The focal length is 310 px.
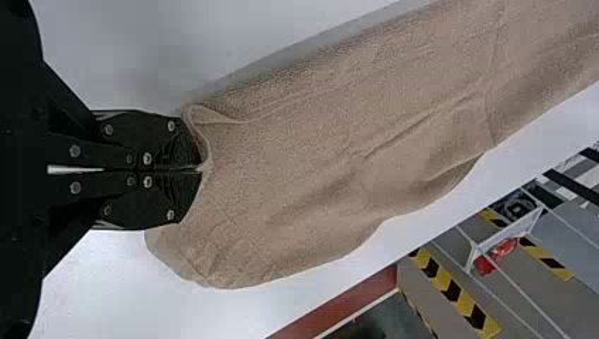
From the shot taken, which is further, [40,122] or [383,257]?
[383,257]

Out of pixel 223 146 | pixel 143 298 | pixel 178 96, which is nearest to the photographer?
pixel 178 96

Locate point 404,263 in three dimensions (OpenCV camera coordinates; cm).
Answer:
(78.4, 74.2, 238.3)

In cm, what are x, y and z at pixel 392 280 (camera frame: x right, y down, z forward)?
(78.6, 100.4, 273.4)

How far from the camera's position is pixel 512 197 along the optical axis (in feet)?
7.826

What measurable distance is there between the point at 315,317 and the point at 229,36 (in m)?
2.567

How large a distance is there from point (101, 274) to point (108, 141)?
0.201 meters

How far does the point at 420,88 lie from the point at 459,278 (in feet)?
6.686

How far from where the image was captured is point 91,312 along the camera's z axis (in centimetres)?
29.8

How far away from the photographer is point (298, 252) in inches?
14.71

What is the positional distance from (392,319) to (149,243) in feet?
12.201

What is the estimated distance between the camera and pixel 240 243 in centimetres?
32.6

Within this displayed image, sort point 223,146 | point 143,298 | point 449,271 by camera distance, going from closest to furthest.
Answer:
point 223,146, point 143,298, point 449,271

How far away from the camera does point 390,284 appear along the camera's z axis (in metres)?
2.781

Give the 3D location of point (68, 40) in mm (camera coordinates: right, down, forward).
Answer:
(-143, -78, 185)

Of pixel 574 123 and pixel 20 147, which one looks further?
pixel 574 123

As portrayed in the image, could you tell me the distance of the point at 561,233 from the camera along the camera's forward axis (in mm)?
2083

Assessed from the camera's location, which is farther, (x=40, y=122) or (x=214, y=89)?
(x=214, y=89)

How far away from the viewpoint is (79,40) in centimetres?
18.8

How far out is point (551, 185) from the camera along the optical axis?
8.815 ft

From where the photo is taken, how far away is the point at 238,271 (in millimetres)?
332

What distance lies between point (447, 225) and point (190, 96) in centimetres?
49.8

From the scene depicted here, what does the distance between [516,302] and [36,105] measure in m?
2.330
